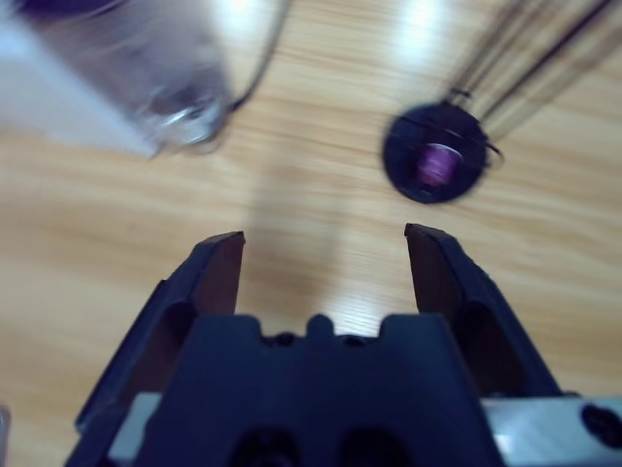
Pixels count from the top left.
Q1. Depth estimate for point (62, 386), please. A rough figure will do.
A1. about 11 inches

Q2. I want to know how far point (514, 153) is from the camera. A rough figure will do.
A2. about 12 inches

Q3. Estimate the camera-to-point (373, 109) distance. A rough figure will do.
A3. about 12 inches

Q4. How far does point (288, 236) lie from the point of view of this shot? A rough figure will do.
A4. about 11 inches

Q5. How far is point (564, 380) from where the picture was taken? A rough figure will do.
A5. about 11 inches

